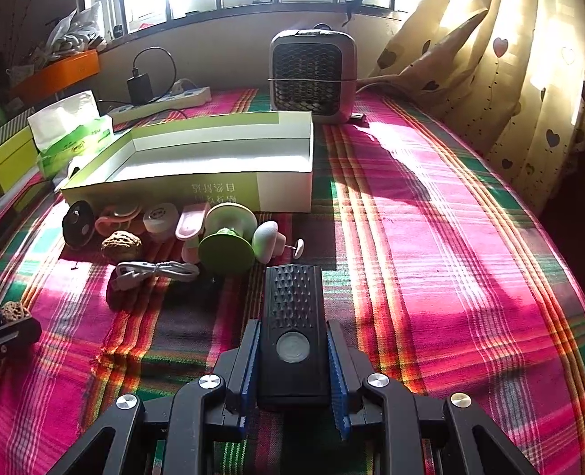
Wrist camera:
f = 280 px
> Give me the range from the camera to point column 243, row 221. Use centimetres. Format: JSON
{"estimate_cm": 17}
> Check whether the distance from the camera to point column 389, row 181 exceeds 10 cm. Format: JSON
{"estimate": true}
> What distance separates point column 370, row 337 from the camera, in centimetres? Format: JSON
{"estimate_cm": 13}
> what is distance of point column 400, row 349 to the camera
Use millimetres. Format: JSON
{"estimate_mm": 126}
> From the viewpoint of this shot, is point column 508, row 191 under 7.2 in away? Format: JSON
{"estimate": false}
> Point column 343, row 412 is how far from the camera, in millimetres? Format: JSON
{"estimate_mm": 66}
